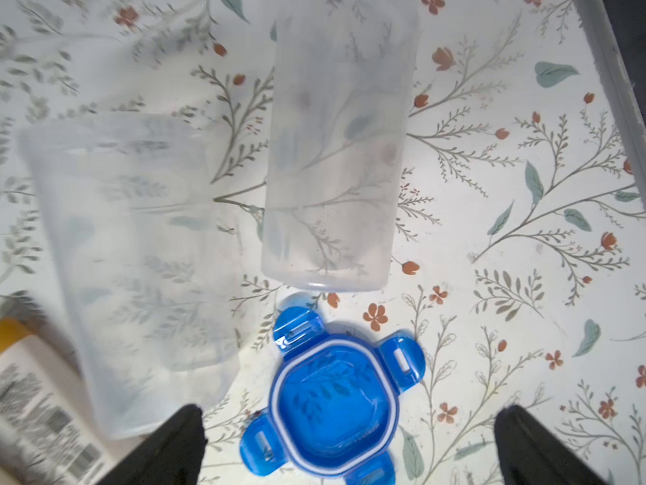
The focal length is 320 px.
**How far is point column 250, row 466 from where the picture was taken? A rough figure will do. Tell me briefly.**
Around 22 centimetres.

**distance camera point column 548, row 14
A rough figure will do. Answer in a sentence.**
I'd estimate 22 centimetres.

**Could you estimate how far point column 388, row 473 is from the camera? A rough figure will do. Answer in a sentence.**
I'd say 21 centimetres.

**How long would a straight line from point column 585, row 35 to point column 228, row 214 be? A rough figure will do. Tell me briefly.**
roughly 29 centimetres

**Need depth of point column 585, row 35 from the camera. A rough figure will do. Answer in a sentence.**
The camera is 22 centimetres from point column 585, row 35.

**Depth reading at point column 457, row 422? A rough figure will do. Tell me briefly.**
Around 22 centimetres.

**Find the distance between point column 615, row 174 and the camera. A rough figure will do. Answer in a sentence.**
Its depth is about 22 centimetres.

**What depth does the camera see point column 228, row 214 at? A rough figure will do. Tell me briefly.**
23 centimetres, roughly.

